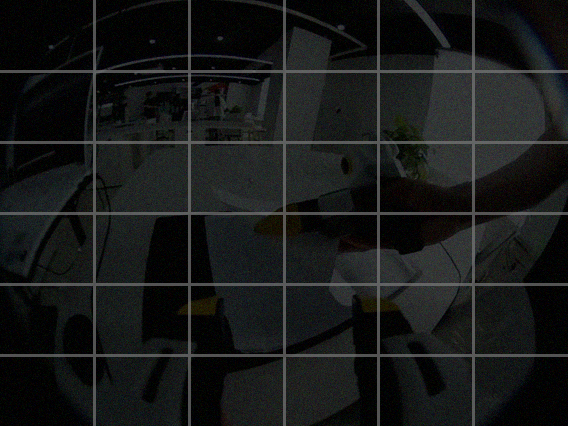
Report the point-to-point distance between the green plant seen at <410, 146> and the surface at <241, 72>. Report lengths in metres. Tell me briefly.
Best guess: 7.06 meters.
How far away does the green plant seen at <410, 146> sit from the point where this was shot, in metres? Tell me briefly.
It's 0.74 meters away.
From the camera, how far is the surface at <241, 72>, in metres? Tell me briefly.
The camera is 5.33 meters from the surface at <241, 72>.
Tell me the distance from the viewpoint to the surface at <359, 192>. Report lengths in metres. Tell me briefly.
About 0.17 meters from the camera.
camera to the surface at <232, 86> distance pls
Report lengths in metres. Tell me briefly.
The depth is 5.64 meters.
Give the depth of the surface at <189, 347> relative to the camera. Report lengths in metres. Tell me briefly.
It's about 0.05 meters away.
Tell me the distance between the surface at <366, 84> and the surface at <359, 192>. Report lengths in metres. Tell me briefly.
I'd say 3.48 meters.
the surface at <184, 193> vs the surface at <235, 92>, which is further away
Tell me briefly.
The surface at <235, 92> is the farther one.
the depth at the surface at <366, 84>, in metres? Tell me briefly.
Its depth is about 2.51 meters.
